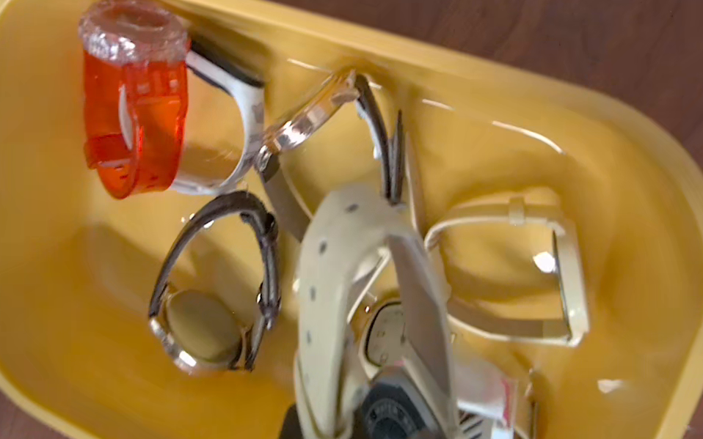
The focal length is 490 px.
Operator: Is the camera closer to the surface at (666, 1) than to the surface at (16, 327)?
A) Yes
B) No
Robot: A)
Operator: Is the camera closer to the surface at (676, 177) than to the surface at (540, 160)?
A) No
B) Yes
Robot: B)
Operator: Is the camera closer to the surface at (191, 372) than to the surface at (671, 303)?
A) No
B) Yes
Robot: A)
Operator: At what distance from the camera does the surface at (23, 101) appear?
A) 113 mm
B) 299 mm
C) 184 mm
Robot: C)
